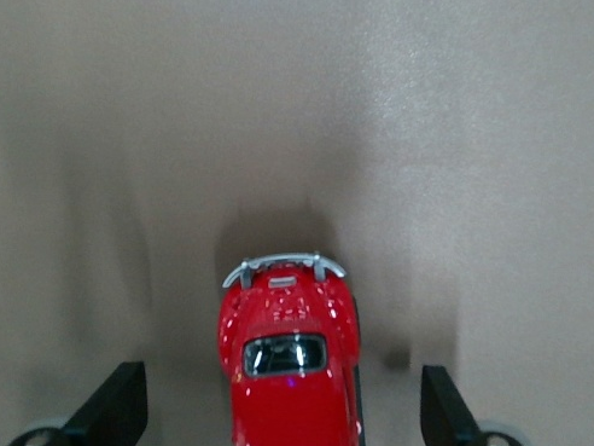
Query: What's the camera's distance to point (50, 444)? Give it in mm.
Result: 110 mm
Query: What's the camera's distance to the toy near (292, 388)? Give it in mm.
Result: 130 mm
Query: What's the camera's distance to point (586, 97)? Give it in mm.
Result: 148 mm
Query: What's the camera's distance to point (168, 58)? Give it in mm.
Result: 150 mm
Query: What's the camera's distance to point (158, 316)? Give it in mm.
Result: 165 mm
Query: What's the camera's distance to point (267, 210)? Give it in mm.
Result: 158 mm
